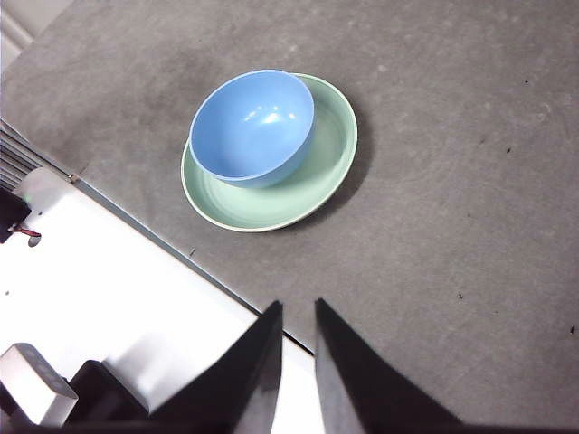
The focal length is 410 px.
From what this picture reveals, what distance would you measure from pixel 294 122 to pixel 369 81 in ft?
0.326

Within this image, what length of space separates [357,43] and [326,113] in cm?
11.3

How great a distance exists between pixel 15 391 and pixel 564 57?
0.568 metres

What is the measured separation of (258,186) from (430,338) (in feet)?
0.685

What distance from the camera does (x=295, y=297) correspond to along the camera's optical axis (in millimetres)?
380

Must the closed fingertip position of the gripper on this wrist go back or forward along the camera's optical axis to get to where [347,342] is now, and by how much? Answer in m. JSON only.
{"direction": "back", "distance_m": 0.029}

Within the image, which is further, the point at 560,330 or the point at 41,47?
the point at 41,47

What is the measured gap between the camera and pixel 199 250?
0.432 meters

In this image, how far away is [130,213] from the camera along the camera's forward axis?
1.570ft

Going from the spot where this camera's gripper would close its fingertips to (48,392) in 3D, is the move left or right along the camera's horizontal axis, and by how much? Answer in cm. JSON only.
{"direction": "left", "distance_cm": 18.4}

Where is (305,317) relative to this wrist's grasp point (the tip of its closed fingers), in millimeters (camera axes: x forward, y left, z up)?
(246, -7, -63)

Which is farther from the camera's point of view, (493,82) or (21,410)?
(493,82)

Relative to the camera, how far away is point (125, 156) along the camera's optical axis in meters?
0.520

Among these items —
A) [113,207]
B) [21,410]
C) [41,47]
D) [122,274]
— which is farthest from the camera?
[41,47]

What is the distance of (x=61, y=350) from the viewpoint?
425 millimetres

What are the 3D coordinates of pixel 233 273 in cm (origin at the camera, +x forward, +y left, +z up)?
(40.9, 6.3, -5.8)

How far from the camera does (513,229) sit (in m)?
0.351

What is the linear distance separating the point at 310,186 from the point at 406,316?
6.19 inches

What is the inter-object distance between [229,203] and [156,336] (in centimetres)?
15.2

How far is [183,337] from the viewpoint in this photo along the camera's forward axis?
0.395 metres

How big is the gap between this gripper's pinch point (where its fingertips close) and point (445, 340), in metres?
0.249

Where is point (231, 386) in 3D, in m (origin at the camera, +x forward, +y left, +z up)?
(0.077, 0.012, -0.032)

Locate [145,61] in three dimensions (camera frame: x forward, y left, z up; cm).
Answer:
(59.1, 21.8, 22.3)

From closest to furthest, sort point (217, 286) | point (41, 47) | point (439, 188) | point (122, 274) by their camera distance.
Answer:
point (439, 188) → point (217, 286) → point (122, 274) → point (41, 47)

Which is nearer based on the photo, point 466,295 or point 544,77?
point 466,295

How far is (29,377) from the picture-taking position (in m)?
0.310

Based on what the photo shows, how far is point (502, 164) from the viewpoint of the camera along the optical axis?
377 millimetres
